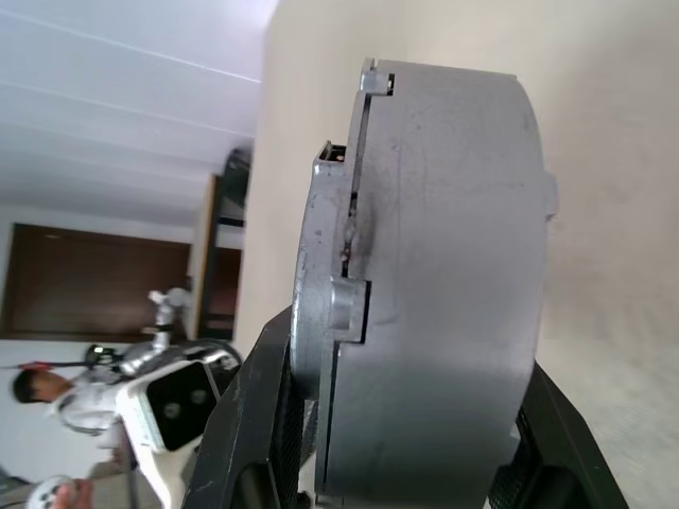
From the surface at (471, 137) to the surface at (419, 475) it is 52 mm.
distance from the surface at (153, 374) to the surface at (490, 128) is roughly 214 mm
The vector from the surface at (458, 424) to the surface at (473, 209) has a length of 31 mm.
From the viewpoint of this photo, the surface at (490, 128) is 67 mm away.
The camera is separated from the surface at (458, 424) by 58 mm.
